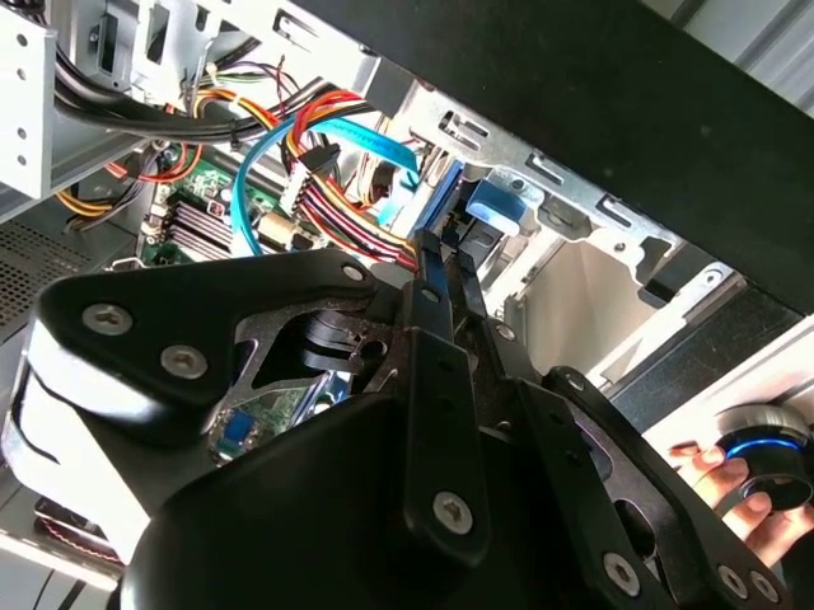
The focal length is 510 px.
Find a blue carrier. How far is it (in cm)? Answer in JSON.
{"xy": [492, 206], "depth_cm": 14.6}
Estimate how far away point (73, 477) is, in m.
0.07
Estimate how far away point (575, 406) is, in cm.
11.5
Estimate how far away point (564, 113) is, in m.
0.12
